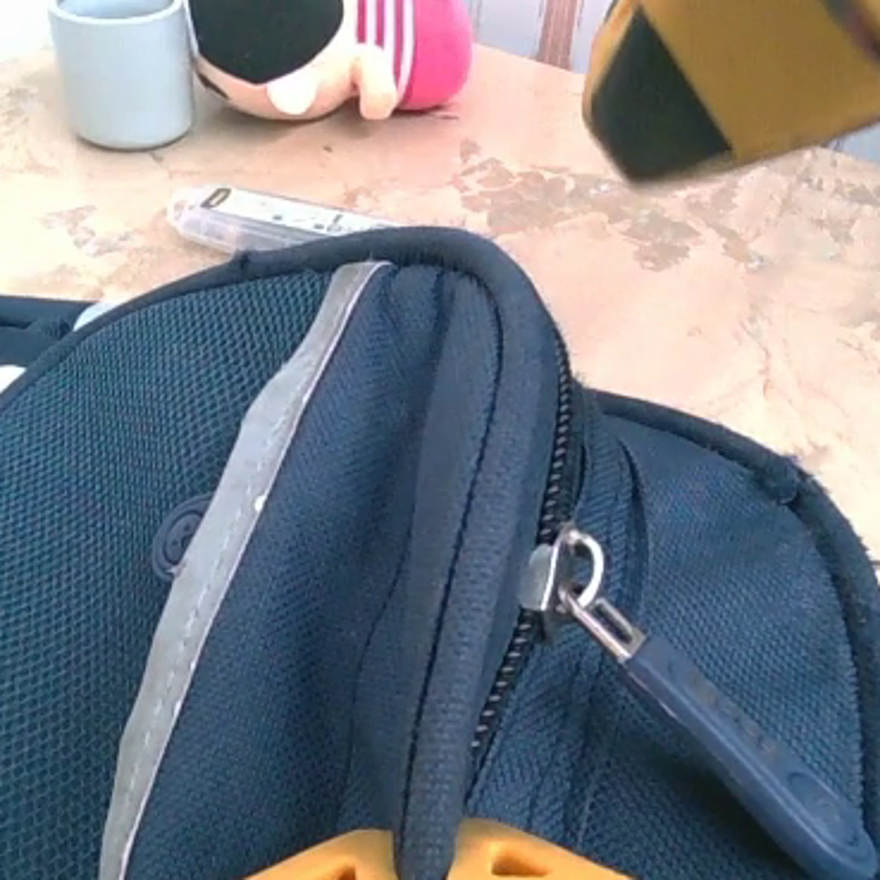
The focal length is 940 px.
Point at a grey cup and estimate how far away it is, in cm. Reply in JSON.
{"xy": [127, 60], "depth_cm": 50.7}
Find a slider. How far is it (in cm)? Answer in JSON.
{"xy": [564, 575], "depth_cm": 10.5}
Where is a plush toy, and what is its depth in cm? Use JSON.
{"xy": [327, 39], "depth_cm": 54.1}
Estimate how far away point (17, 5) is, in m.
0.692
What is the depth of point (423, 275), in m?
0.137
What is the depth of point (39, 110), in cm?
57.9
